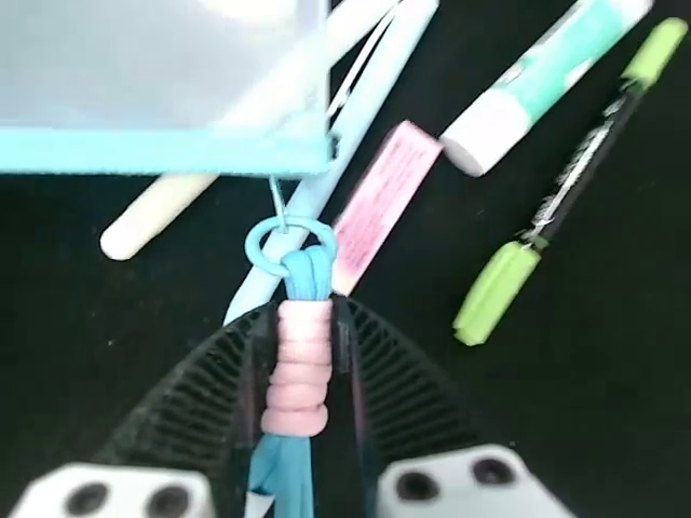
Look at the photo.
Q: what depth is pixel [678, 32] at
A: 18.5 centimetres
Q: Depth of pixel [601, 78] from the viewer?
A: 19.1 centimetres
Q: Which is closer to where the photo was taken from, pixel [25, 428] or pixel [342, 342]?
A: Pixel [342, 342]
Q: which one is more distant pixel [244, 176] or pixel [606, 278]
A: Pixel [606, 278]
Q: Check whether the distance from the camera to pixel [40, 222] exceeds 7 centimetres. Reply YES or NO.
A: YES
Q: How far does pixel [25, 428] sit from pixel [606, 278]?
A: 22.6 centimetres
